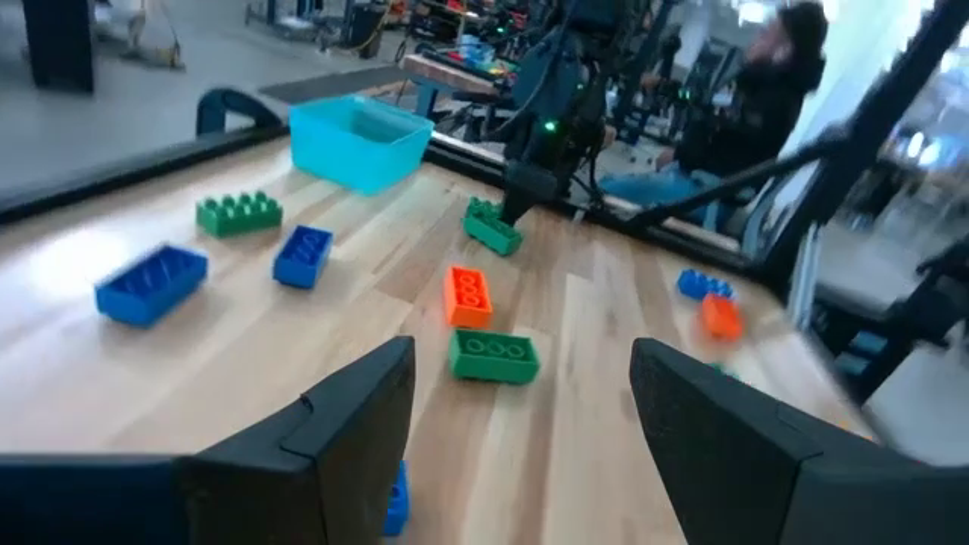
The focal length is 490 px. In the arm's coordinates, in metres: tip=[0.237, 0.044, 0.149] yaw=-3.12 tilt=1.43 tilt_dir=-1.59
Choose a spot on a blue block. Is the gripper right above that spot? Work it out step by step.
Blue block: pixel (156, 282)
Spot straight below the gripper: below the image
Offset right in the image ≈ -0.188 m
Offset up in the image ≈ 0.187 m
Image right, in the arm's axes = (cos(yaw), sin(yaw)) = (cos(-3.12), sin(-3.12)) = (-1.000, -0.022)
Image up, in the arm's axes = (-sin(yaw), cos(yaw)) = (0.022, -1.000)
Move = offset right · image right + offset up · image up = -0.188 · (-1.000, -0.022) + 0.187 · (0.022, -1.000) = (0.192, -0.183) m
Target = tip + move = (0.237, 0.044) + (0.192, -0.183) = (0.429, -0.139) m
Length of the move = √(0.192² + (-0.183)²) = 0.265 m
Lined up (within 0.02 m)? 0.265 ≥ 0.02, so no
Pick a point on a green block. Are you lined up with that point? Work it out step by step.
Green block: pixel (492, 356)
Spot straight below the gripper: below the image
Offset right in the image ≈ 0.040 m
Offset up in the image ≈ 0.203 m
Image right, in the arm's axes = (cos(yaw), sin(yaw)) = (cos(-3.12), sin(-3.12)) = (-1.000, -0.022)
Image up, in the arm's axes = (-sin(yaw), cos(yaw)) = (0.022, -1.000)
Move = offset right · image right + offset up · image up = 0.040 · (-1.000, -0.022) + 0.203 · (0.022, -1.000) = (-0.036, -0.204) m
Target = tip + move = (0.237, 0.044) + (-0.036, -0.204) = (0.201, -0.160) m
Length of the move = √((-0.036)² + (-0.204)²) = 0.207 m
Lined up (within 0.02 m)? 0.207 ≥ 0.02, so no
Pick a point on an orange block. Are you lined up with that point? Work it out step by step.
Orange block: pixel (470, 309)
Spot straight below the gripper: below the image
Offset right in the image ≈ 0.020 m
Offset up in the image ≈ 0.254 m
Image right, in the arm's axes = (cos(yaw), sin(yaw)) = (cos(-3.12), sin(-3.12)) = (-1.000, -0.022)
Image up, in the arm's axes = (-sin(yaw), cos(yaw)) = (0.022, -1.000)
Move = offset right · image right + offset up · image up = 0.020 · (-1.000, -0.022) + 0.254 · (0.022, -1.000) = (-0.014, -0.254) m
Target = tip + move = (0.237, 0.044) + (-0.014, -0.254) = (0.223, -0.210) m
Length of the move = √((-0.014)² + (-0.254)²) = 0.254 m
Lined up (within 0.02 m)? 0.254 ≥ 0.02, so no
